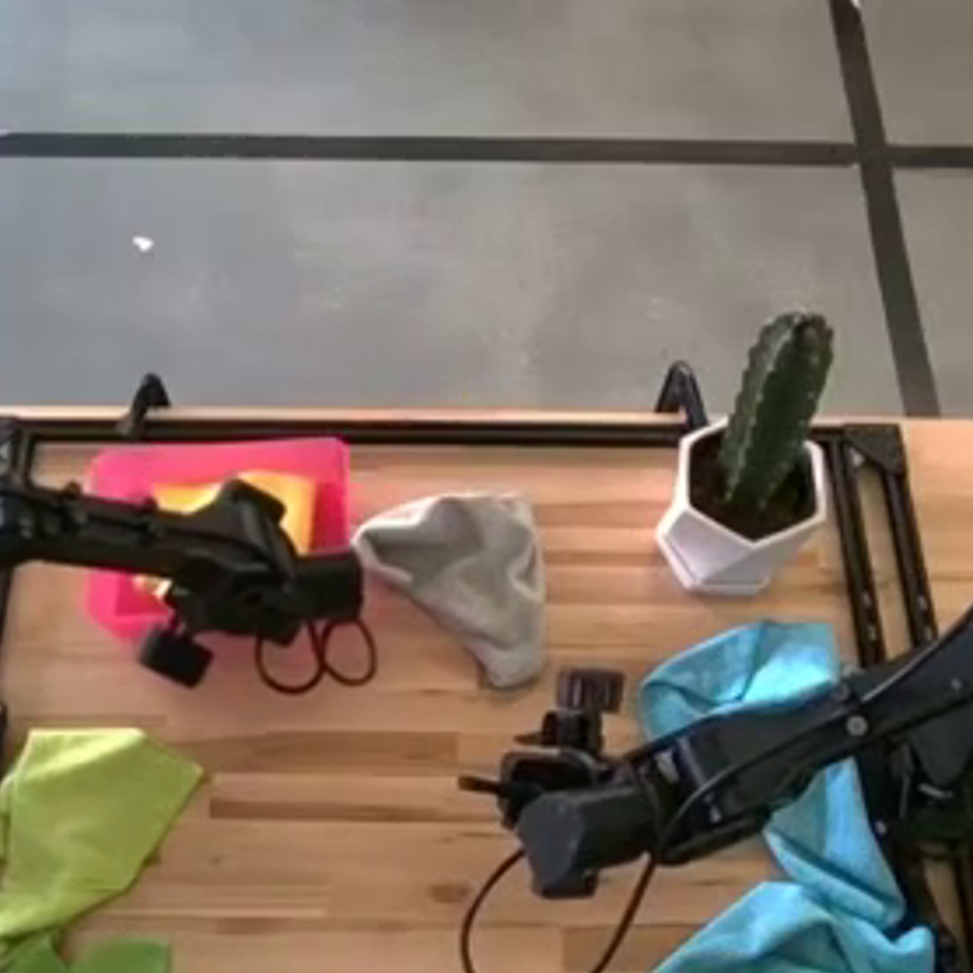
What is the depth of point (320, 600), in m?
0.918
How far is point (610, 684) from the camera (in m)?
0.866
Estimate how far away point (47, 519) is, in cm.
72.6
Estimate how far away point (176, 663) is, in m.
0.999
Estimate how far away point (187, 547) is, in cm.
80.1
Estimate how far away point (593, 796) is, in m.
0.747
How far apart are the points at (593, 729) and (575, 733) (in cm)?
1.4
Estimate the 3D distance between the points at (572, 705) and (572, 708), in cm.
0.3
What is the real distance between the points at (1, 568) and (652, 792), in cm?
45.4
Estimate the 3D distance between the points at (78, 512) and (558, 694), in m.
0.378
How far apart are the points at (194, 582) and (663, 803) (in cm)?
37.0
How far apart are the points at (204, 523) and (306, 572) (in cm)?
11.4
